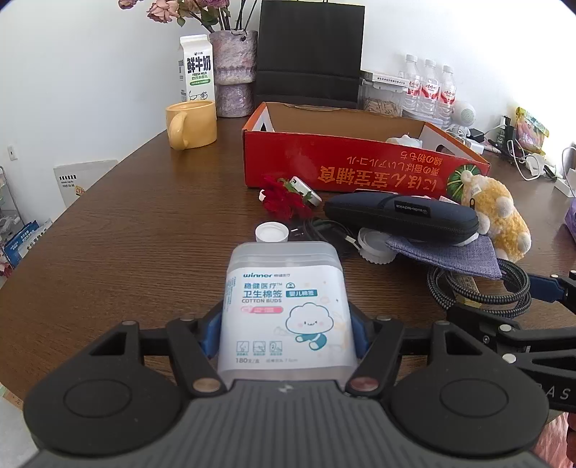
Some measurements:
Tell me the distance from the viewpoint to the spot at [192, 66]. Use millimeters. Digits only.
503
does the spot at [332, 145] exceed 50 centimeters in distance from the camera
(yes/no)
no
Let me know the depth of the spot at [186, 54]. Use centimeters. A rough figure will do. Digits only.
48
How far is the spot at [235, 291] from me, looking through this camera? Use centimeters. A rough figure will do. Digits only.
12
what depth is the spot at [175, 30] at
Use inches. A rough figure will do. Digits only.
22
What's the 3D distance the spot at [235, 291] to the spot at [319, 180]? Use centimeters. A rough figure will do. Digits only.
22
